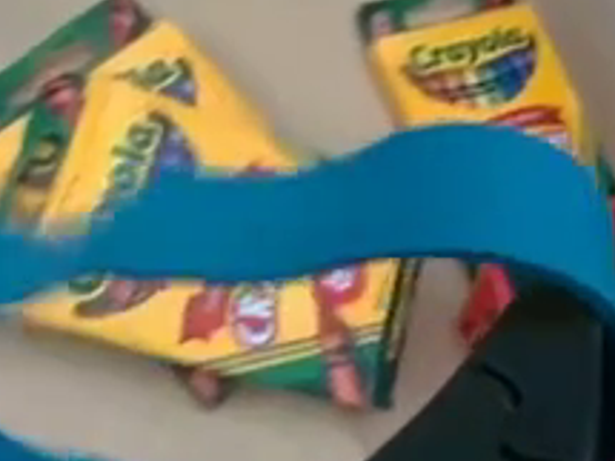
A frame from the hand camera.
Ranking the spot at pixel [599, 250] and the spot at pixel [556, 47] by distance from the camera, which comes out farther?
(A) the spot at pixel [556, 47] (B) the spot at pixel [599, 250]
A
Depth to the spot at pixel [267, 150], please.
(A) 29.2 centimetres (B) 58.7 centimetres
A
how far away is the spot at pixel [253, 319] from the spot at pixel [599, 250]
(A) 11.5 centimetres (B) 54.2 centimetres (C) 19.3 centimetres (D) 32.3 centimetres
C
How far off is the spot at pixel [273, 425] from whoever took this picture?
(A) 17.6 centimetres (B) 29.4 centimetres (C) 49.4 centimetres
B
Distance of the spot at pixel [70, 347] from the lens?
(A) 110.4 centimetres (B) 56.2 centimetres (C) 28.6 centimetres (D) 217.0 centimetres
C
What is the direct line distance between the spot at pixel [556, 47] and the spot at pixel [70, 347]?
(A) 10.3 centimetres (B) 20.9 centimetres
B
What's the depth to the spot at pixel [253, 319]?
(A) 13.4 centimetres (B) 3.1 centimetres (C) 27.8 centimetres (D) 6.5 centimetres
C
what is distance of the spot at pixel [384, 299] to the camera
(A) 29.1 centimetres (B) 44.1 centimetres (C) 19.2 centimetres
A
